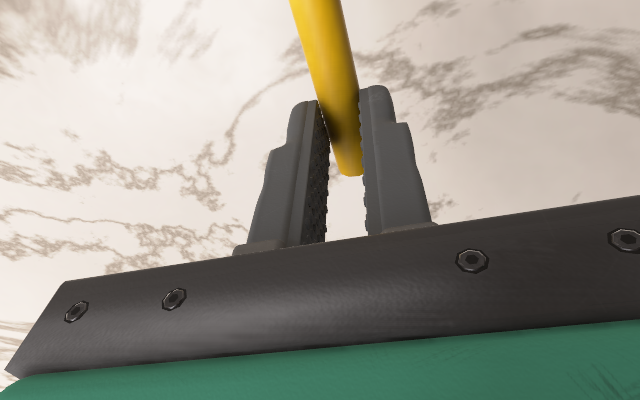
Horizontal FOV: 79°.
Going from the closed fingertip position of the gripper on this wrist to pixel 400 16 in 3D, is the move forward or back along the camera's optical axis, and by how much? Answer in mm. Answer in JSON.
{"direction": "forward", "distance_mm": 101}

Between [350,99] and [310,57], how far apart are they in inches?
0.80

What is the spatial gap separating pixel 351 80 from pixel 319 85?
0.011 meters

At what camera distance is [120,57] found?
0.906 ft

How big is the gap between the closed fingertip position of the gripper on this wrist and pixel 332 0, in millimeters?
42

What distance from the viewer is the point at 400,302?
0.056m

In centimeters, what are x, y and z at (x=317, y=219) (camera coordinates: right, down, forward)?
(-0.1, 0.5, 10.9)

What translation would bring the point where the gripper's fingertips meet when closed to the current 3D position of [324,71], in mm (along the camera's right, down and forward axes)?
(-8, -12, -17)

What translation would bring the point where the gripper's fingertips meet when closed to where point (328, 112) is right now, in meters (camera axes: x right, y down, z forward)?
(-0.006, 0.000, -0.006)

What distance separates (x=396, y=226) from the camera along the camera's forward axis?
0.277ft

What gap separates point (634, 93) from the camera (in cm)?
27.8

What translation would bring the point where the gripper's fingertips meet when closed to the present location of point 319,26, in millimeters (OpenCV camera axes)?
(-9, -22, -27)

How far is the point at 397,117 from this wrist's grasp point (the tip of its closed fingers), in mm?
160

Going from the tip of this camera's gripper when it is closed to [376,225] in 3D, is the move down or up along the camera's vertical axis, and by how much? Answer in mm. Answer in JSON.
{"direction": "down", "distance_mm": 38}

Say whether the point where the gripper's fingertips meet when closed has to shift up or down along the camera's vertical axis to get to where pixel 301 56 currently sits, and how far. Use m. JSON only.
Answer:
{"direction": "up", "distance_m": 0.068}

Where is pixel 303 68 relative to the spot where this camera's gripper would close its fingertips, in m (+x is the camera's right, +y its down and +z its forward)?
(-0.021, -0.061, 0.127)

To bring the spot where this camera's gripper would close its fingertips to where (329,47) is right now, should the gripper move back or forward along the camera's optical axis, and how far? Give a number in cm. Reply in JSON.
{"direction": "back", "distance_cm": 2.3}

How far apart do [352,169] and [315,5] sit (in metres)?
0.063

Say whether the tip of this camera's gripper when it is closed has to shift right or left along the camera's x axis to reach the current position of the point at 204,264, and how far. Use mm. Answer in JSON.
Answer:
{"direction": "left", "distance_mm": 31}

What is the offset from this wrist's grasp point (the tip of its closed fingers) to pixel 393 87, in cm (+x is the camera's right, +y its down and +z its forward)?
(4.4, -5.0, 13.3)
